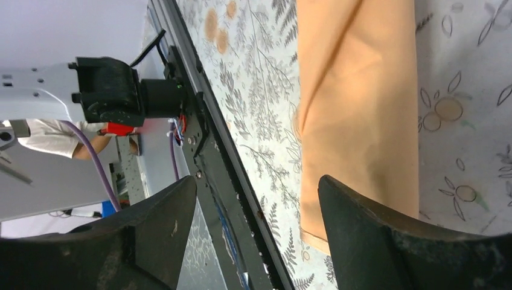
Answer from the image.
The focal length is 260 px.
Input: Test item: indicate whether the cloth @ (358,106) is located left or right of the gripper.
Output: right
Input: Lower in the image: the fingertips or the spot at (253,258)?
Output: the spot at (253,258)
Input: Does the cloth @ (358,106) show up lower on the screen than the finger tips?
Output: no
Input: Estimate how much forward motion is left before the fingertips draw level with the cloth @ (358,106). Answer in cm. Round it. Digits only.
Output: 4
